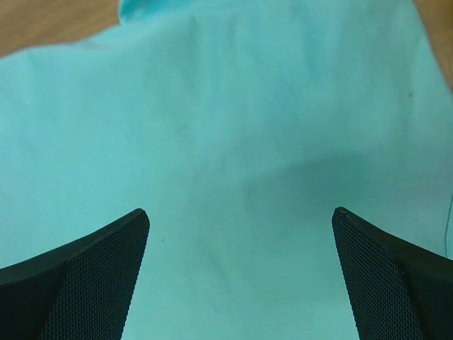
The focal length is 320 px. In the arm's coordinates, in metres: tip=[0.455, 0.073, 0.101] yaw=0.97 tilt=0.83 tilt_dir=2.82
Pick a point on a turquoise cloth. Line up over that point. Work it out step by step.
Turquoise cloth: at (247, 105)
Spot straight below the gripper: (276, 191)
Gap right in the image ≈ -0.020 m
Gap up in the image ≈ 0.060 m
Image right, in the arm's axes = (cos(yaw), sin(yaw)) = (cos(0.97), sin(0.97)) = (0.565, 0.825)
Image up, in the arm's axes = (-sin(yaw), cos(yaw)) = (-0.825, 0.565)
Move = gap right × image right + gap up × image up = -0.020 × (0.565, 0.825) + 0.060 × (-0.825, 0.565) = (-0.061, 0.017) m
Goal = tip + move = (0.455, 0.073) + (-0.061, 0.017) = (0.394, 0.090) m
Distance to move = √((-0.061)² + 0.017²) = 0.063 m
Lined up to begin with (within 0.02 m)? 0.063 ≥ 0.02, so no
